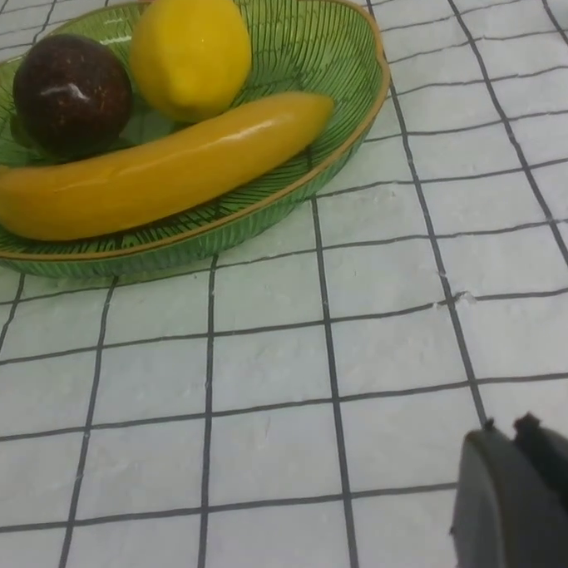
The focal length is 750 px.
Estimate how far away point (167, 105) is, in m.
0.39
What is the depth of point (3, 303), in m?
0.36
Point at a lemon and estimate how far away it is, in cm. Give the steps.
Pixel: (189, 54)
Edges: (130, 56), (250, 56)
Size in the image = 250 - 130 = 120 px
True size ~ 6.3 cm
Depth = focal length * true size / size in the image = 750 * 6.3 / 120 = 39.4 cm
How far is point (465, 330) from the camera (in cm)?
28.5
